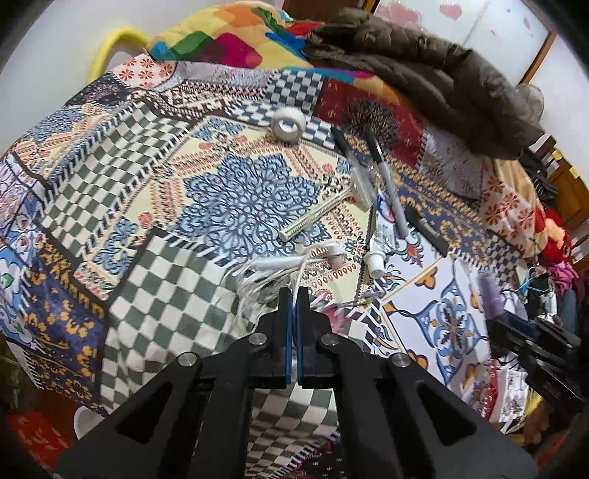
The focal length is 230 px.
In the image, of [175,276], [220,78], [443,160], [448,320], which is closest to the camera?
[175,276]

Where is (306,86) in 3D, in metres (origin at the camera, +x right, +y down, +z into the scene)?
(0.020, -0.264, 0.332)

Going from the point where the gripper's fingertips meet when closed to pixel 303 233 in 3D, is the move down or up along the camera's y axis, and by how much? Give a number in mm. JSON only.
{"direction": "up", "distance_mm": 38}

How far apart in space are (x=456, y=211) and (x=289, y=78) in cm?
35.7

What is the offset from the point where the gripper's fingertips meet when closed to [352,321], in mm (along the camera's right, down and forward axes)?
(45, 30, 32)

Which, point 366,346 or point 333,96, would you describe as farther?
point 333,96

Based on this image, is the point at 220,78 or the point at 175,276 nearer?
the point at 175,276

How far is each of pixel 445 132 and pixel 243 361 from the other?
45.7 centimetres

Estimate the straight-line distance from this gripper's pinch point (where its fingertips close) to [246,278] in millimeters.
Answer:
46

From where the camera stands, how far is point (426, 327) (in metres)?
0.173

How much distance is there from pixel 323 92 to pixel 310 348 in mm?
390

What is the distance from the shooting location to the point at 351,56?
0.351 metres

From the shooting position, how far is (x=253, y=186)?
7.97 inches

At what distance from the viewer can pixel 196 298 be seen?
0.143 meters

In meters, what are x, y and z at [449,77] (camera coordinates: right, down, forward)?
(0.274, -0.284, 0.253)

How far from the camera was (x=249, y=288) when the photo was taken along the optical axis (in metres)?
0.157

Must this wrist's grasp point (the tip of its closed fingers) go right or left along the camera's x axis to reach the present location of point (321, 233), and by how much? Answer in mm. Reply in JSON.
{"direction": "right", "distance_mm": 24}

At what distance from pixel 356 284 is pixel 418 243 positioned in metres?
0.098

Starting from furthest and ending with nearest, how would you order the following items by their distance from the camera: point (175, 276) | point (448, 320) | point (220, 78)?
point (220, 78), point (448, 320), point (175, 276)

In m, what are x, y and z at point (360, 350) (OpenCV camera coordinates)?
(0.023, 0.040, 0.071)

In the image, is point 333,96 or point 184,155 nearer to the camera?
point 184,155

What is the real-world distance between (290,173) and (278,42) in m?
0.434

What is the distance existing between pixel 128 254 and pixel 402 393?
0.191 m

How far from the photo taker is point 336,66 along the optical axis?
0.356 m

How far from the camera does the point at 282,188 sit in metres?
0.210

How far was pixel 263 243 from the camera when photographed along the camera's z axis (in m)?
0.178

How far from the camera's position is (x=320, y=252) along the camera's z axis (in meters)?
0.186
